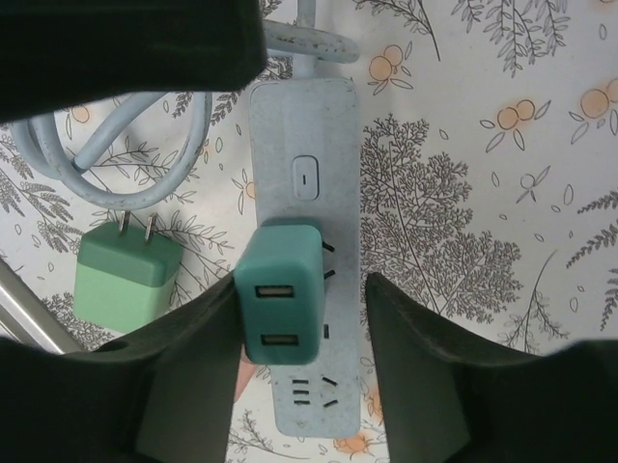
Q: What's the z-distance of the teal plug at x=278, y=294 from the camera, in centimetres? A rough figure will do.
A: Close to 12 cm.
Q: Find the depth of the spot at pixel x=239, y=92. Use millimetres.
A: It's 171 mm away.
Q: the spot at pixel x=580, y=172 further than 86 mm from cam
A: Yes
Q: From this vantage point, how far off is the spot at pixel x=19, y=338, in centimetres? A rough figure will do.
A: About 22 cm from the camera.
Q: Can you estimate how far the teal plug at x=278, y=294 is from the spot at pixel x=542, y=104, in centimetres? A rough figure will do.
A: It's about 14 cm.
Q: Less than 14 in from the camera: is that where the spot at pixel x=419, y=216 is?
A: Yes
